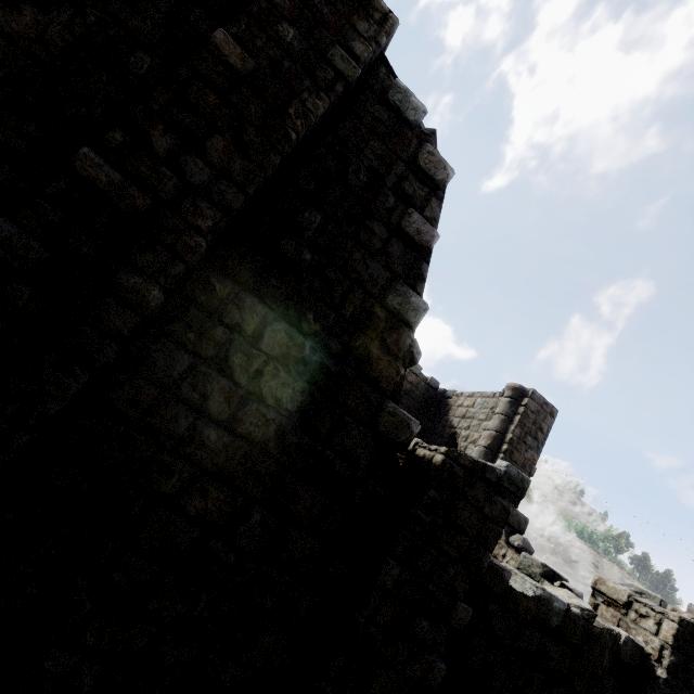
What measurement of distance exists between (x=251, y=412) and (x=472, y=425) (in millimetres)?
10580

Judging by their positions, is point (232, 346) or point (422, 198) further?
point (422, 198)

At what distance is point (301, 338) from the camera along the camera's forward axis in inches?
167

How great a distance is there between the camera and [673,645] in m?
5.29

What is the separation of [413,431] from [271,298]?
250 cm

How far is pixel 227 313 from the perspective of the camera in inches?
156

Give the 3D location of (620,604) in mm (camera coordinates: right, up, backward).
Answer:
(4765, -4482, -6039)

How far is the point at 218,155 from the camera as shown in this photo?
3684mm

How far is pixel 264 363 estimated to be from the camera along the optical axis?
407 cm

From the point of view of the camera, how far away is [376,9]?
4480mm

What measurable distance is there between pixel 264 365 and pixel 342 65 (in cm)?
377

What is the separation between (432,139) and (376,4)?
173cm

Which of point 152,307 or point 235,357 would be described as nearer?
point 152,307

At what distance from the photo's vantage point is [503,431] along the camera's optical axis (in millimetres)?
10844

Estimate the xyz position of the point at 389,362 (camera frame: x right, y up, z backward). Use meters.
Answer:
(0.57, -0.21, -4.61)

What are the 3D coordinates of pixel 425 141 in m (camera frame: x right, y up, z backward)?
(1.15, 3.00, -5.07)

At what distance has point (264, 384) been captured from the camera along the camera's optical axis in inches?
159

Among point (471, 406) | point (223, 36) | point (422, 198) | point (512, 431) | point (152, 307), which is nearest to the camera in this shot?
point (152, 307)

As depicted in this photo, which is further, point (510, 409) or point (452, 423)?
point (452, 423)

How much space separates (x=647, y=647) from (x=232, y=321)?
803cm

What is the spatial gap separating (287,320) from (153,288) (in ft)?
4.76

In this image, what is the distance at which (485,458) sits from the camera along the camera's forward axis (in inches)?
416

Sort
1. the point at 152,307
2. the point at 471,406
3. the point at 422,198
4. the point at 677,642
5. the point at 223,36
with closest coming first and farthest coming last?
the point at 152,307 < the point at 223,36 < the point at 422,198 < the point at 677,642 < the point at 471,406
